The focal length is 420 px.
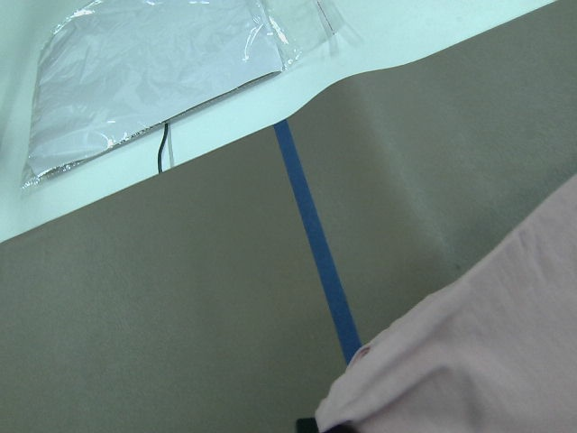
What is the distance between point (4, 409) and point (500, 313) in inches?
11.49

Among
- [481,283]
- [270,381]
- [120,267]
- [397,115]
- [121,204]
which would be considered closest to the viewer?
[481,283]

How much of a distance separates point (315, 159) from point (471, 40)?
0.12 meters

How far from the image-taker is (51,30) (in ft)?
2.15

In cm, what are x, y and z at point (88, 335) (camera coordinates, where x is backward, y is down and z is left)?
(-26.3, 7.3, 12.5)

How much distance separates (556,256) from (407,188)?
7.9cm

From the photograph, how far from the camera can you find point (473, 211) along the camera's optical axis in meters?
0.22

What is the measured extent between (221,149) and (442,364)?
0.20 meters

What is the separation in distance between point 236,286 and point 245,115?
25.3 cm

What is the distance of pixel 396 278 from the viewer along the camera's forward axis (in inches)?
8.46

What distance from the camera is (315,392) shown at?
0.669 feet

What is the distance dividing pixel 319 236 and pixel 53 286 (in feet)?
0.63

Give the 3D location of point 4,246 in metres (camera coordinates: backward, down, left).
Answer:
(-0.325, 0.022, 0.221)

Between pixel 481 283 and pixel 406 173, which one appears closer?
pixel 481 283

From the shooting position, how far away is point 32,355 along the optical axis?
270 millimetres

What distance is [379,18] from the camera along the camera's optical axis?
1.459 ft

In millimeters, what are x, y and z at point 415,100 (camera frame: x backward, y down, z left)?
(-258, -73, -78)

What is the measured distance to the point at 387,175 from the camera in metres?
0.24

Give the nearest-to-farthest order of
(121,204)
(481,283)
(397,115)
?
(481,283) < (397,115) < (121,204)

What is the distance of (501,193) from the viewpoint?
0.709 feet

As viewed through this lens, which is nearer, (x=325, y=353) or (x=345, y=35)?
(x=325, y=353)

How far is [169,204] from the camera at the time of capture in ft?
0.94
